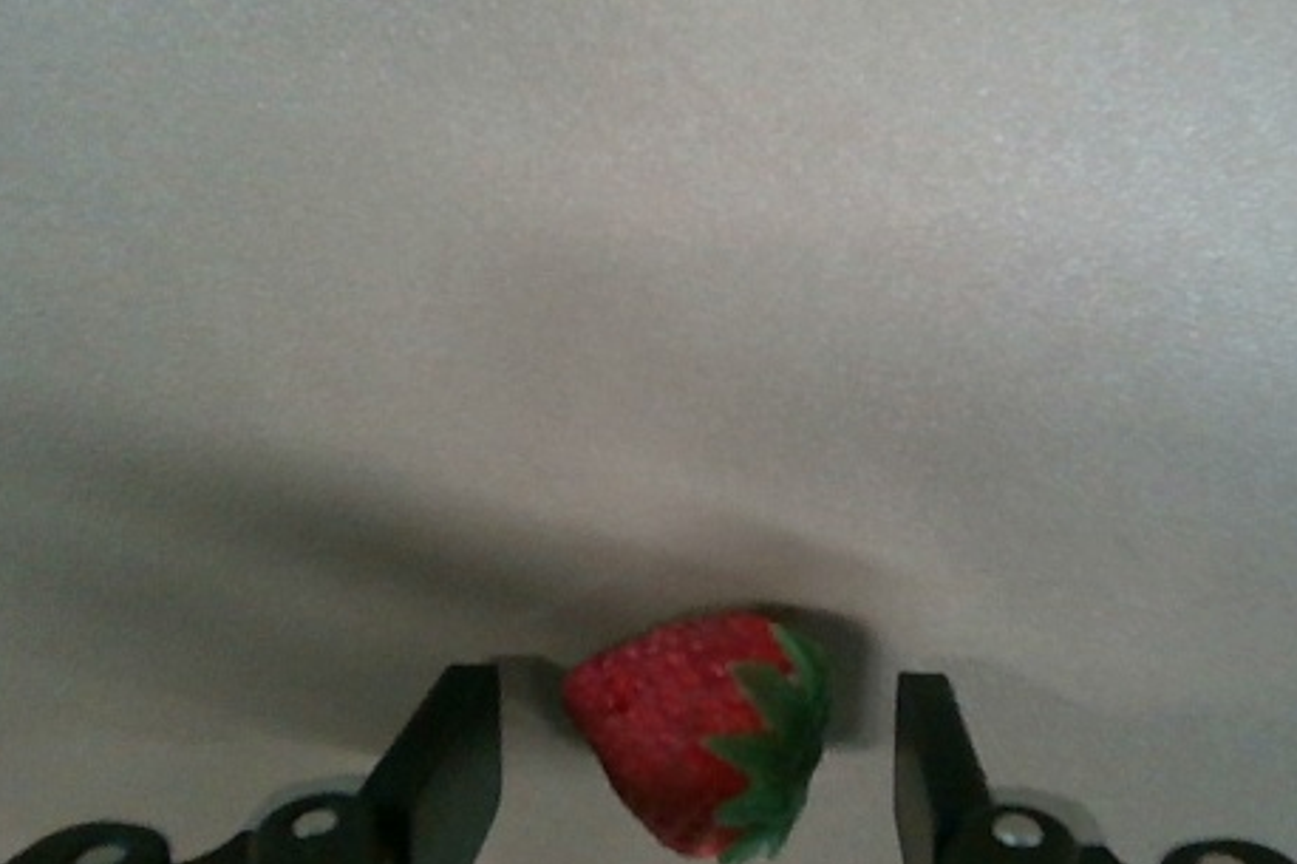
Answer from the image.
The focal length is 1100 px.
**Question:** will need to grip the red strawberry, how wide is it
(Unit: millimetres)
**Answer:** 30

